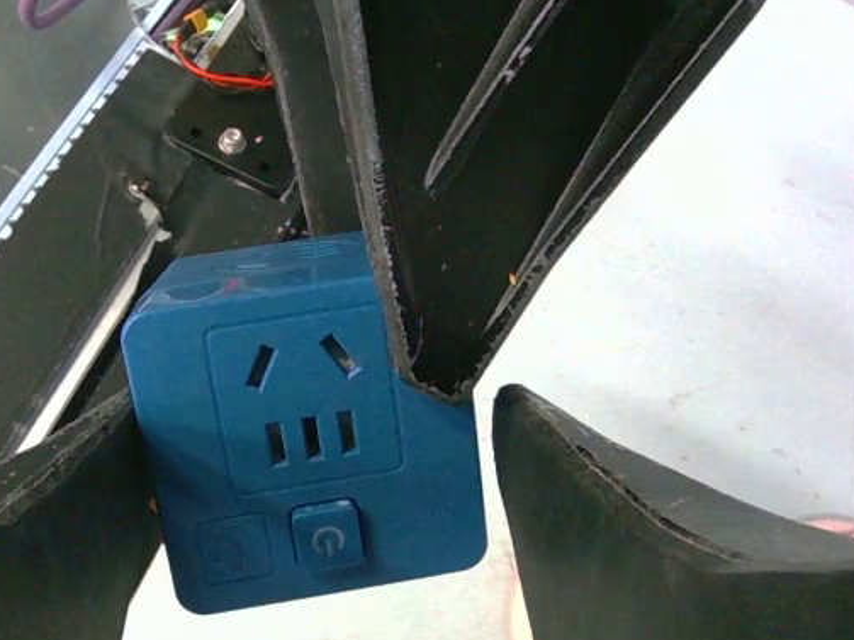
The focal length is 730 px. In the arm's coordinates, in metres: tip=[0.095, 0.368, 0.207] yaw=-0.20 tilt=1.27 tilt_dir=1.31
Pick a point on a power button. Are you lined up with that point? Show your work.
Power button: at (326, 523)
Going straight down, the gripper lands at: (321, 401)
Offset right in the image: about -0.002 m
Offset up in the image: about -0.026 m
Image right, in the arm's axes = (cos(yaw), sin(yaw)) = (cos(-0.20), sin(-0.20)) = (0.980, -0.199)
Image up, in the arm's axes = (-sin(yaw), cos(yaw)) = (0.199, 0.980)
Move = offset right * image right + offset up * image up = -0.002 * (0.980, -0.199) + (-0.026) * (0.199, 0.980) = (-0.007, -0.025) m
New position = tip + move = (0.095, 0.368) + (-0.007, -0.025) = (0.088, 0.343) m
Distance to move = sqrt((-0.007)^2 + (-0.025)^2) = 0.026 m
Lined up (within 0.02 m)? 0.026 >= 0.02, so no
